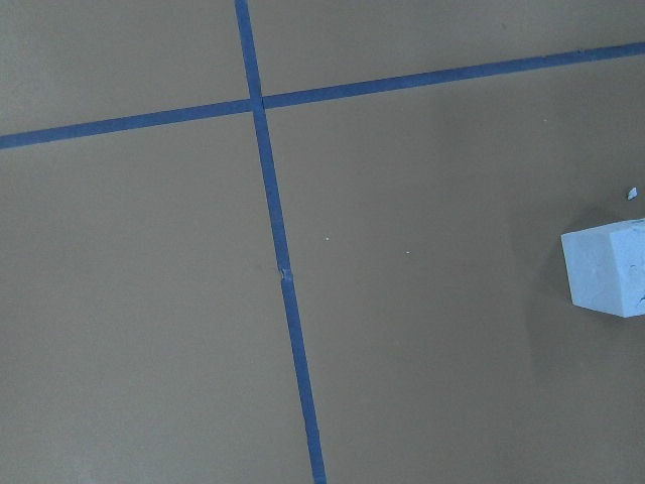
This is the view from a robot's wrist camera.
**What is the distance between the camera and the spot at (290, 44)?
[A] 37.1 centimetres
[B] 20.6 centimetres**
[A]

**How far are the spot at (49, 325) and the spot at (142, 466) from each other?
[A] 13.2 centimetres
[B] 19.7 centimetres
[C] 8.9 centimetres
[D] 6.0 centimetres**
[A]

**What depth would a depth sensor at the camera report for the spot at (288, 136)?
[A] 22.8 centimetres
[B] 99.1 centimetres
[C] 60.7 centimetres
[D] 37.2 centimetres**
[D]

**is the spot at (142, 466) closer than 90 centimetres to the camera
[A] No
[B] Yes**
[B]

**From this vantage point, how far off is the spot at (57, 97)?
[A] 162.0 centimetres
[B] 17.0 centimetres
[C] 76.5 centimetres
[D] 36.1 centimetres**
[D]

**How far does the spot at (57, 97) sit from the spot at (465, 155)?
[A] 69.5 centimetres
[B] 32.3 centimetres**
[B]

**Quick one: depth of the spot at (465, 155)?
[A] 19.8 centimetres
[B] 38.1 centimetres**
[B]

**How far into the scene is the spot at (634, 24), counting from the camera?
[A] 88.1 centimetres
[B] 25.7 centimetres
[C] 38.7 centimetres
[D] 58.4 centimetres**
[C]

